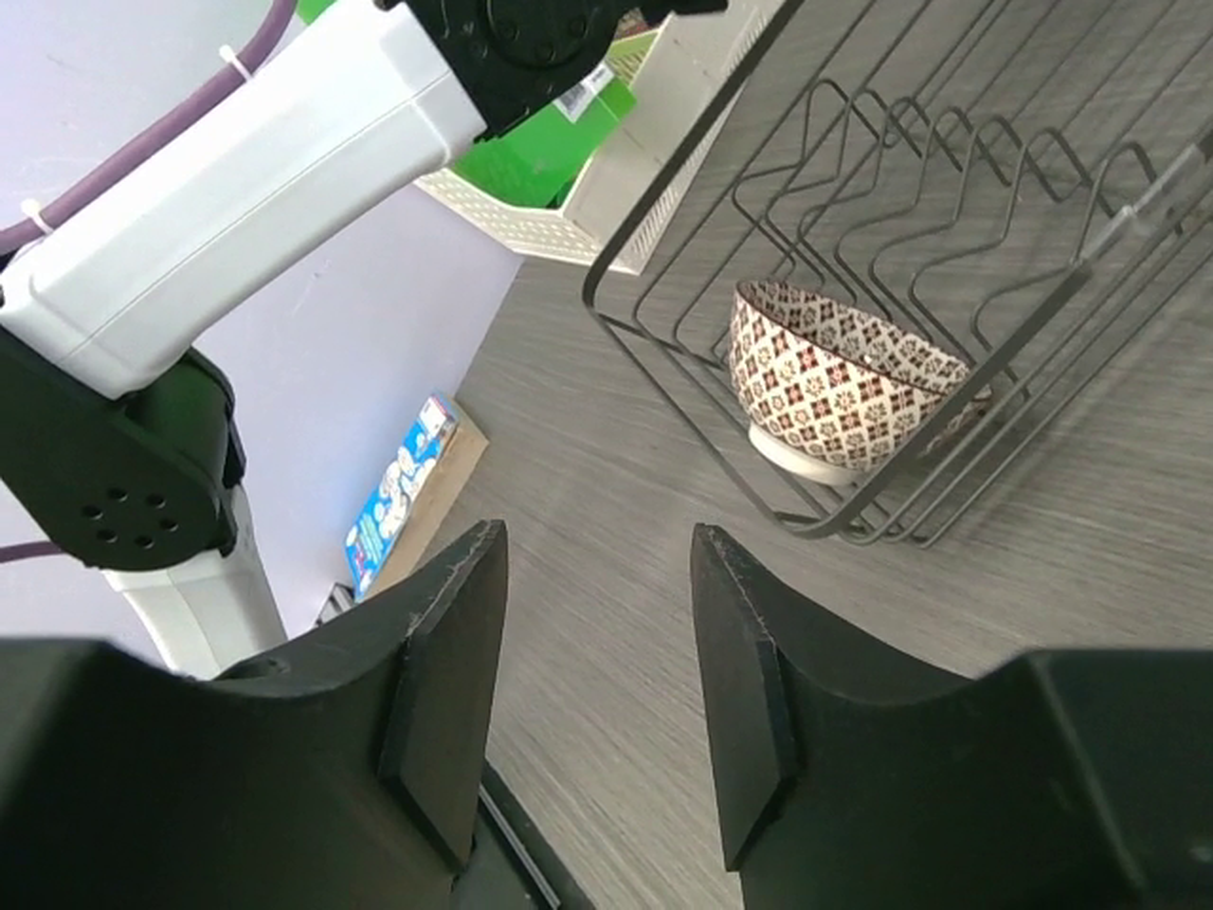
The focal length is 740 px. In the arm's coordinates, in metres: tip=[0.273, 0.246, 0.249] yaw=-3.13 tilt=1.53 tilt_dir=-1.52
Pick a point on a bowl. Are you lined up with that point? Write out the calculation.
Bowl: pixel (836, 383)
Where the gripper would land, going straight down: (1029, 759)
Error right in the image ~ 0.010 m (measured in the arm's xy plane; from this camera angle, the point appears left of the landing spot)
Error up in the image ~ 0.107 m
Image right, in the arm's axes = (cos(yaw), sin(yaw)) = (cos(-3.13), sin(-3.13)) = (-1.000, -0.012)
Image up, in the arm's axes = (-sin(yaw), cos(yaw)) = (0.012, -1.000)
Move = error right * image right + error up * image up = 0.010 * (-1.000, -0.012) + 0.107 * (0.012, -1.000) = (-0.009, -0.107) m
Target = tip + move = (0.273, 0.246) + (-0.009, -0.107) = (0.264, 0.139) m
Distance to move = sqrt((-0.009)**2 + (-0.107)**2) = 0.107 m
Lined up (within 0.02 m)? 0.107 >= 0.02, so no
